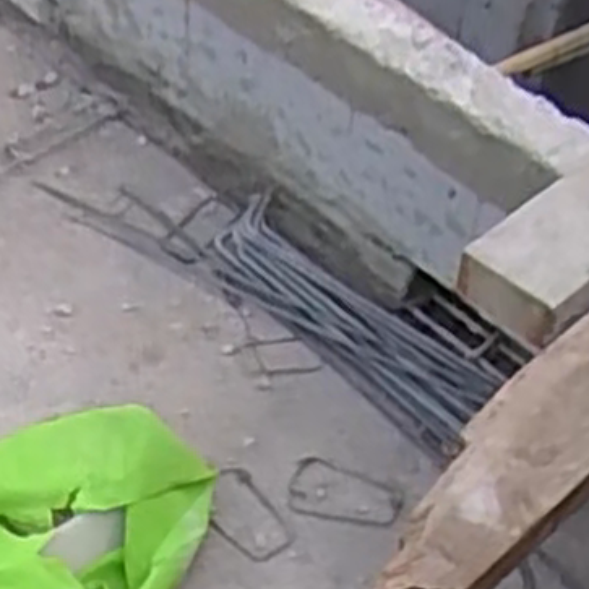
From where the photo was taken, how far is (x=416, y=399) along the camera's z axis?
5.629ft

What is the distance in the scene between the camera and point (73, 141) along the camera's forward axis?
207.7 centimetres

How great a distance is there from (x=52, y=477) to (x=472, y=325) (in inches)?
27.10

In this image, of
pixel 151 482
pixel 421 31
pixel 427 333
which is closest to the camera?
pixel 151 482

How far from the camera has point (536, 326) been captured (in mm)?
1196

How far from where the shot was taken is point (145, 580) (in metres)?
1.438

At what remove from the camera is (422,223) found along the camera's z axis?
1.700 m

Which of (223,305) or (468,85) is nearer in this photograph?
(468,85)

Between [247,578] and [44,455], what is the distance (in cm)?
31.0

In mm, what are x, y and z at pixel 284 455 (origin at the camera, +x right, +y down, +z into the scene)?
(-14, 229, 1657)

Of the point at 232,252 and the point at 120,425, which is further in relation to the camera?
the point at 232,252

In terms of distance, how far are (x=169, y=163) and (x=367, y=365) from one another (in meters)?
0.540

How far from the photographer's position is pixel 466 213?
1.630 m

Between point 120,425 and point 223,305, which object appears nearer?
point 120,425

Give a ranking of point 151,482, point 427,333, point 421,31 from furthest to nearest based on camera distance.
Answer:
point 427,333, point 421,31, point 151,482

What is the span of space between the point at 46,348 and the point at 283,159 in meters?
0.475

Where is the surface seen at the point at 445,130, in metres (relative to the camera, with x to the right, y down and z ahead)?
(0.193, -0.208, 1.549)

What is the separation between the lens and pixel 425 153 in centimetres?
160.1

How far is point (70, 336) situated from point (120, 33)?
577 millimetres

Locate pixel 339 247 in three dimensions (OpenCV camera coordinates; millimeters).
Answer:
(71, -73, 1872)

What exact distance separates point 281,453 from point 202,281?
35.5 cm

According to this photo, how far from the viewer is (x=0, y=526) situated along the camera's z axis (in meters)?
1.444

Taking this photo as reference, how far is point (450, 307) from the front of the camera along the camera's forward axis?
179.4cm
